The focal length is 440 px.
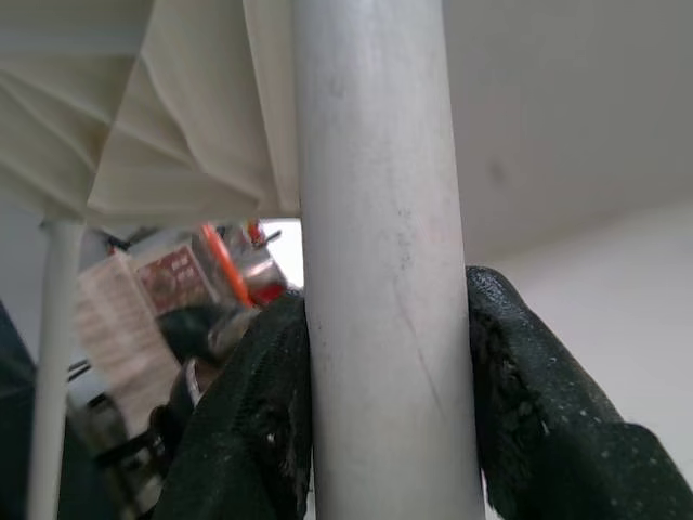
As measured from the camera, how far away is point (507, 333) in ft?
0.219

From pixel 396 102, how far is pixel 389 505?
6.4 centimetres

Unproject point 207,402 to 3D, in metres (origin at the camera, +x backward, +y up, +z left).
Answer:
(-0.069, -0.024, 0.022)

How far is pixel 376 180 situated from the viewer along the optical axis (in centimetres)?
7.1

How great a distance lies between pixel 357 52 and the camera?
7.2cm

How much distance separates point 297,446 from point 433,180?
0.048 m

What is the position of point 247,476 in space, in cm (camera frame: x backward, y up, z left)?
(-5.8, -3.0, 1.3)

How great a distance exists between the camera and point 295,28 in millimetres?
79

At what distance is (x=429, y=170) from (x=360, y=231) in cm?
1.6

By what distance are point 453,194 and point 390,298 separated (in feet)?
0.073

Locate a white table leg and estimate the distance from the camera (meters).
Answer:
[379,261], 0.071 meters

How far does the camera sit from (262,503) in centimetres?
6.1

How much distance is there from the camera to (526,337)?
6.6 centimetres

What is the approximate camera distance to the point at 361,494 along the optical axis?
0.069m

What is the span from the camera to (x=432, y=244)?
0.237 ft
